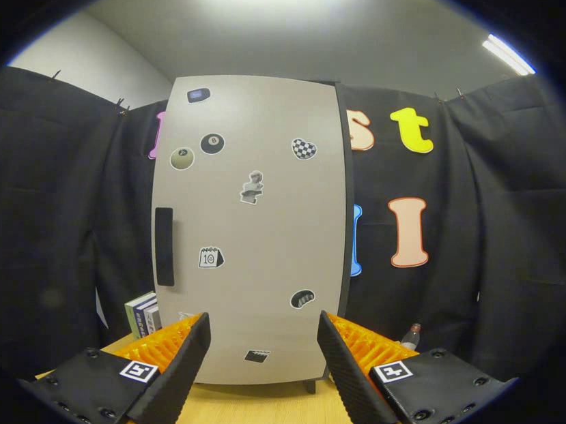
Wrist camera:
Question: Is the surface at (309, 141) out past 0.92 metres from the camera? Write 1 for yes and 0 for no.
Answer: 0

Question: what is distance between the shoe cabinet door at (250, 226) and the surface at (394, 153)
Measure in metres. A rough figure will do.
Answer: 0.78 metres

Question: Depth to the shoe cabinet door at (250, 226), please. Measure in metres. A rough figure will do.
Answer: 0.34 metres

Question: please estimate depth for the surface at (394, 153)
Measure in metres. A rough figure will do.
Answer: 0.83 metres

Question: What is the distance between the camera and the surface at (334, 98)? Measure in metres. A rough figure will do.
Answer: 0.41 metres

Question: Which one's nearer, the surface at (181, 113) or the surface at (416, 152)?
Answer: the surface at (181, 113)

Question: I'd like the distance from the camera to the surface at (297, 157). Measure in metres. A rough figure will do.
Answer: 0.37 metres

